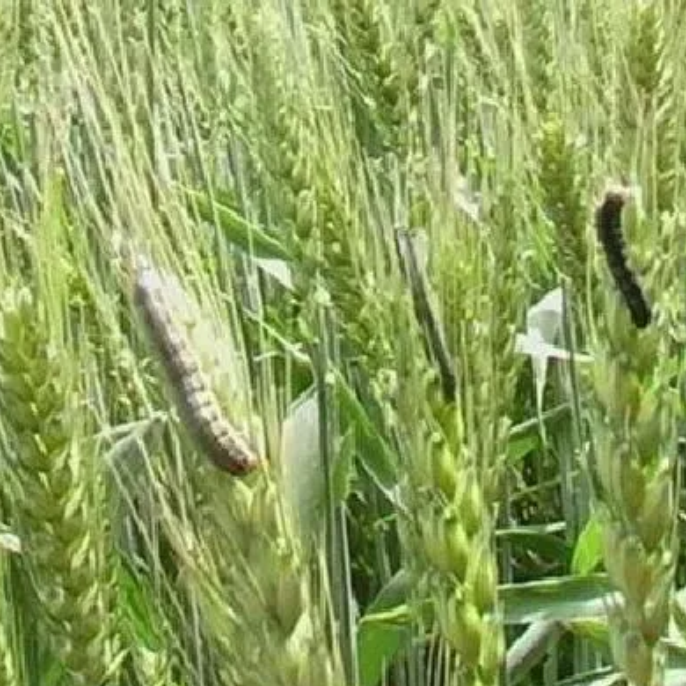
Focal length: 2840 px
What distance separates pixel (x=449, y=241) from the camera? 53.2 centimetres
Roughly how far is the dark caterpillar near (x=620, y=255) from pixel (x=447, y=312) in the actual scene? 3.5 centimetres
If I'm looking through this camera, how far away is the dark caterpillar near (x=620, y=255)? 53.5 centimetres
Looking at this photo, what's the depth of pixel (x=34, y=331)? 53.8 centimetres
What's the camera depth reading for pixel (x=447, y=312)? 52.8 centimetres
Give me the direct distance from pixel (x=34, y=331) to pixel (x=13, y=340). 0.4 centimetres
